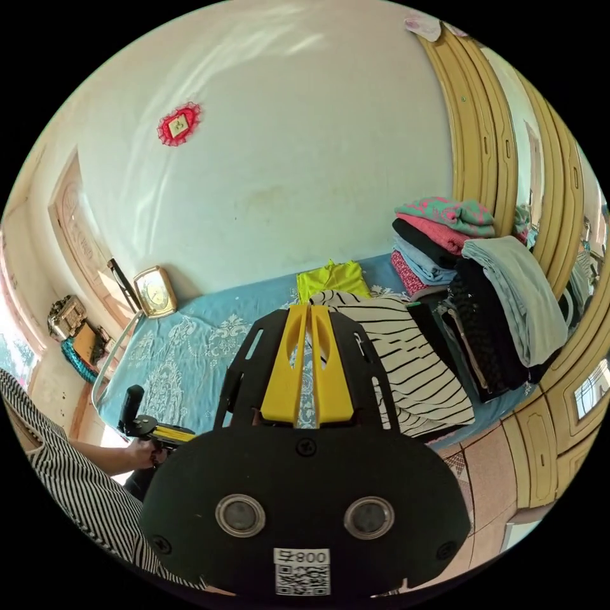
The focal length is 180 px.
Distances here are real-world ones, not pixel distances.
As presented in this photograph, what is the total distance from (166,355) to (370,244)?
177.8 cm

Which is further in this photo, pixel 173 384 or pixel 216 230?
pixel 216 230

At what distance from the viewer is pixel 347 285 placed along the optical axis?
3.487ft

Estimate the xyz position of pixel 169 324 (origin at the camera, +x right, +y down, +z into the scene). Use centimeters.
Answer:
(-122.8, 13.7, 132.9)

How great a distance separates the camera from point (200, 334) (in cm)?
114.2

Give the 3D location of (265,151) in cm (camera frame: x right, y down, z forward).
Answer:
(-25.0, -98.0, 83.0)

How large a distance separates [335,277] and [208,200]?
104.5 centimetres

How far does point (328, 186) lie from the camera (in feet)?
3.279

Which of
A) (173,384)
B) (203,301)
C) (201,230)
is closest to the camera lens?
(173,384)

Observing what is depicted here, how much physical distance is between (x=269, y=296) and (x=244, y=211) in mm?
641

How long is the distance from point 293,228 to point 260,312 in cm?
63.5

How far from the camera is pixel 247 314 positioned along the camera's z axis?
3.927 feet

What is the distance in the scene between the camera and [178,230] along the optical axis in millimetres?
1114

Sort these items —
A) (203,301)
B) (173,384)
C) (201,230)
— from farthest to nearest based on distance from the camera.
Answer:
(203,301)
(201,230)
(173,384)

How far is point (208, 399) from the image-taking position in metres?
0.765

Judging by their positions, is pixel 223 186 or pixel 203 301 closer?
pixel 223 186

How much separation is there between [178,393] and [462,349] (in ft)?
4.924

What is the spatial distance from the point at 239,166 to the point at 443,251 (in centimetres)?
128.2

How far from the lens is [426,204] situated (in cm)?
69.5

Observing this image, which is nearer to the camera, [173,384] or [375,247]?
[173,384]

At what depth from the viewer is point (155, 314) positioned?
1.458m

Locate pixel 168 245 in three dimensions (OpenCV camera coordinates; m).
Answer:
(-1.162, -0.539, 1.185)

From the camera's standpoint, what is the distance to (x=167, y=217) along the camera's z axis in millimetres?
1028
